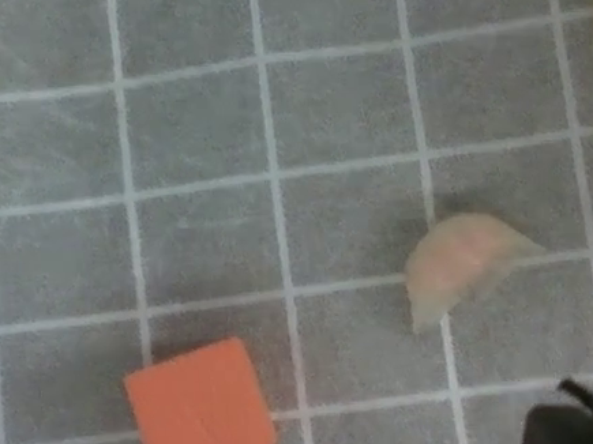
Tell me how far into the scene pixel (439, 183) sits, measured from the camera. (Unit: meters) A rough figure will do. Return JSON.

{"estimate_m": 0.40}

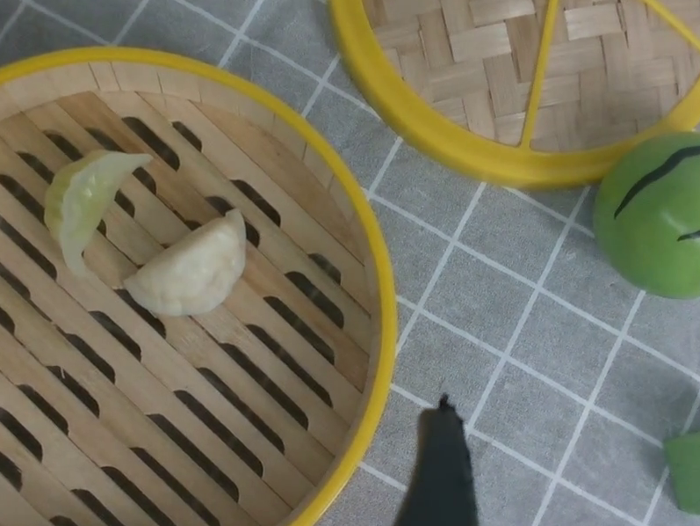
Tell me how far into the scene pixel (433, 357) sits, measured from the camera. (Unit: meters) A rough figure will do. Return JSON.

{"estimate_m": 0.38}

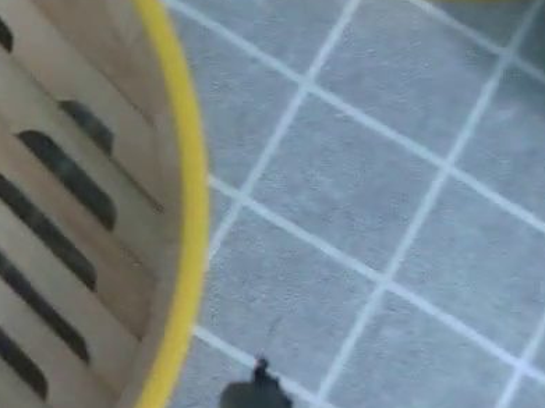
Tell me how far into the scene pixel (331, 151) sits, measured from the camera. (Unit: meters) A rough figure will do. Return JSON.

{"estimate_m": 0.37}

